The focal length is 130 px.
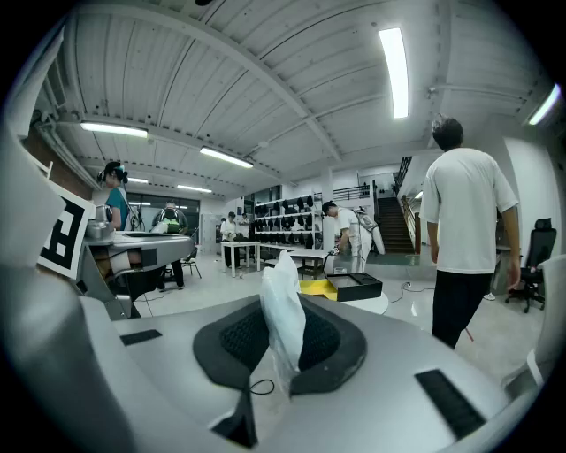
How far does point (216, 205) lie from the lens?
18.468ft

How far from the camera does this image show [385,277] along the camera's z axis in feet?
7.771

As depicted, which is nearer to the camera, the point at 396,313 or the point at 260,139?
the point at 396,313

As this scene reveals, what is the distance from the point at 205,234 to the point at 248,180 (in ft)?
9.679

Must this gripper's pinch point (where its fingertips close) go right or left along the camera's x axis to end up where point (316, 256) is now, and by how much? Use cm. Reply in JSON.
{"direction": "right", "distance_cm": 49.3}

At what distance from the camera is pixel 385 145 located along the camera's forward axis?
2.245 metres

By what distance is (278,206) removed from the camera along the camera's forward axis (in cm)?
350.5

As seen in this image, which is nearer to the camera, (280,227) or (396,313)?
(396,313)

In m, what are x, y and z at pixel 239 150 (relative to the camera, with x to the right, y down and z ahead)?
(-1.017, -1.705, 2.735)

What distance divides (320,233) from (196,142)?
3319mm

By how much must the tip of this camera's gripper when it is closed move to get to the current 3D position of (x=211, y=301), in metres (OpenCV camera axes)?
(-1.054, 1.064, 1.571)

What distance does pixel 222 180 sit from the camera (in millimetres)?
4330

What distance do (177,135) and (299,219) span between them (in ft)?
9.922

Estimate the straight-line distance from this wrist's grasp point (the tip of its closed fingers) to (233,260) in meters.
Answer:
2.957

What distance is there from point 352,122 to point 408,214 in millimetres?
5188

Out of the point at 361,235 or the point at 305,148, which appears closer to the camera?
the point at 361,235

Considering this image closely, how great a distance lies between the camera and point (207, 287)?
2.104 metres

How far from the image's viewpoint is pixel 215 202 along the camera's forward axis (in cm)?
558.5

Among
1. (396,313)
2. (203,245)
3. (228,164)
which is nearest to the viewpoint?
(396,313)

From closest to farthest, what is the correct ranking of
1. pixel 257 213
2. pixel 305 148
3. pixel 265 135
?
pixel 265 135
pixel 305 148
pixel 257 213

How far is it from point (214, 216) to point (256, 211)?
261.3 centimetres

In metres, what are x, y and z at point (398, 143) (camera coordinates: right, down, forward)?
(2.462, -1.759, 2.071)

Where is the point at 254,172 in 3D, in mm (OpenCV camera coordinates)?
(-908, -1644, 3892)

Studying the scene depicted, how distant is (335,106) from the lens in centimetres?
134.7

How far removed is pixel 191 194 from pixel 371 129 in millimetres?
6366

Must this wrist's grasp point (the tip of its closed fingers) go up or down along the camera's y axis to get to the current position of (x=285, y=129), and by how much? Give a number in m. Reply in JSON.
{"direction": "up", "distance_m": 1.651}

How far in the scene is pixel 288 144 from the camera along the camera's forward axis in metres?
2.612
